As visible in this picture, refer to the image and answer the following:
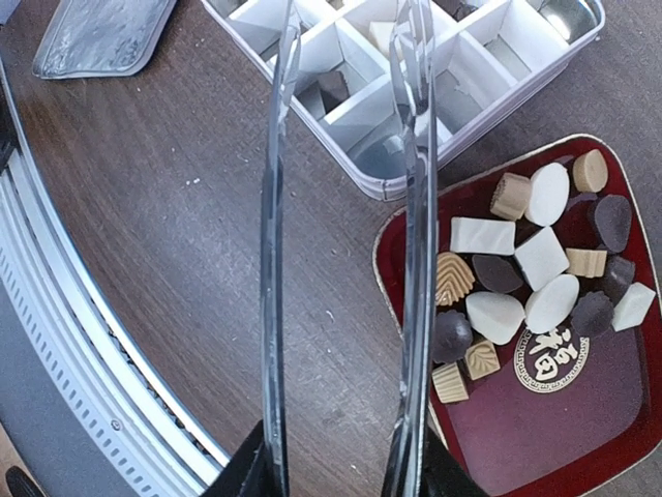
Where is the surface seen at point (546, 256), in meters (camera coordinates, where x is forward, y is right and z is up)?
(0.170, 0.116, -0.006)

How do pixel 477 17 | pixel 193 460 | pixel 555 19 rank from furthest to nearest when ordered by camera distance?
pixel 193 460 → pixel 555 19 → pixel 477 17

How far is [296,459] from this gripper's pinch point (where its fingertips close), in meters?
0.158

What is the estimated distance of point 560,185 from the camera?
0.169 meters

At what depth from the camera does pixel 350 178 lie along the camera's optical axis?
20.6cm

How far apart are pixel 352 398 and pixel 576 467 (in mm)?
184

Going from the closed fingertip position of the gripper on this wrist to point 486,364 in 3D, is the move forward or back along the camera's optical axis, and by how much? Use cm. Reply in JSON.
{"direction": "forward", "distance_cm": 8.5}

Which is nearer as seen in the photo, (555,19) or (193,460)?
(555,19)

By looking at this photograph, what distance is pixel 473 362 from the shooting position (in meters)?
0.178

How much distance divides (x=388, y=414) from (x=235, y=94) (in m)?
0.233

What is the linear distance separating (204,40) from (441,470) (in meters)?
0.283

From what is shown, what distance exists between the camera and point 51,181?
246mm

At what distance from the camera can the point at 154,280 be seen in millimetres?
228

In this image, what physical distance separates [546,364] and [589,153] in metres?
0.132

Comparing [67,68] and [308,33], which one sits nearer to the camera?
[308,33]

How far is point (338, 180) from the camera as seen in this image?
20.7 cm

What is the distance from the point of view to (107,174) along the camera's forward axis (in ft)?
0.769

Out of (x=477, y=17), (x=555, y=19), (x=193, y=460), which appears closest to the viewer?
(x=477, y=17)

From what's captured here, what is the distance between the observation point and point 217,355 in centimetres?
22.2

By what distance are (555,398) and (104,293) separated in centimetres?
33.9

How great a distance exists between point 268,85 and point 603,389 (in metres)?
0.310

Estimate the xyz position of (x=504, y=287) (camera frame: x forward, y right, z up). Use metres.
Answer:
(0.179, 0.093, -0.023)

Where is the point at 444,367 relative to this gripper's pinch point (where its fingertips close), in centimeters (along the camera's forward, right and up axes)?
(9.5, 6.0, -1.5)

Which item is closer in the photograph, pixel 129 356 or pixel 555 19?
pixel 555 19

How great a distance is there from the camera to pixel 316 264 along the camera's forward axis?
21.0 cm

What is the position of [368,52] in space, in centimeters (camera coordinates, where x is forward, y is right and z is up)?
(15.3, 1.6, 9.4)

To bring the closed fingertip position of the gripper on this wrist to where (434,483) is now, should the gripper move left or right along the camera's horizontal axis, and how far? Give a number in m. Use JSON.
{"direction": "right", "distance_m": 0.019}
